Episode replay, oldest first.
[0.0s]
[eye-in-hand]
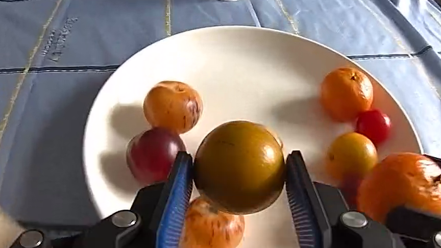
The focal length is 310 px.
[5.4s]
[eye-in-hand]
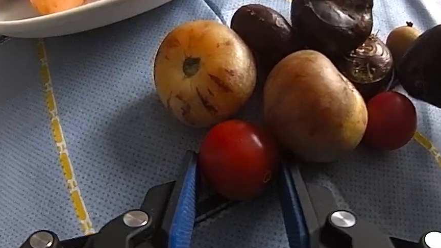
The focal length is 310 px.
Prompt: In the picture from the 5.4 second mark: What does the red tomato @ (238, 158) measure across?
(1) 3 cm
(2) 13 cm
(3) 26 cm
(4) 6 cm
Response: 1

